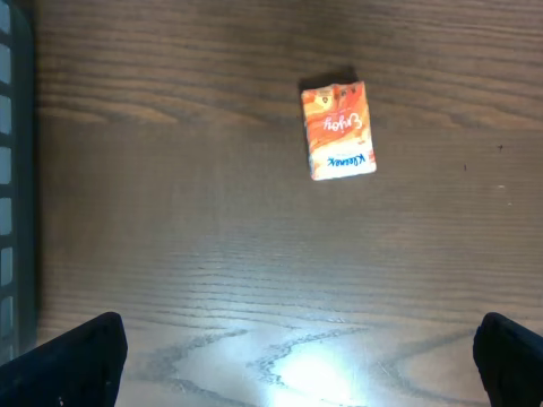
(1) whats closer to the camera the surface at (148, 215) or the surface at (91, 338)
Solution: The surface at (91, 338).
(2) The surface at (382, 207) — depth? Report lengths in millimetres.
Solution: 321 mm.
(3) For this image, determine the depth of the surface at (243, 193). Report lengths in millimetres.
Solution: 325 mm.
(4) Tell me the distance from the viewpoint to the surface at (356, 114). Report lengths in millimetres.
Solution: 285 mm.
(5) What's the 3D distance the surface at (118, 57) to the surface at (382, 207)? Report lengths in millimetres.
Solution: 265 mm.
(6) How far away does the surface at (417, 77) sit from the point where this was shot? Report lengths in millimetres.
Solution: 318 mm.
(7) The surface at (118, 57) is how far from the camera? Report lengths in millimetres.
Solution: 325 mm.
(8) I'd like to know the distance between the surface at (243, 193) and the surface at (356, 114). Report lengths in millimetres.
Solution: 117 mm.
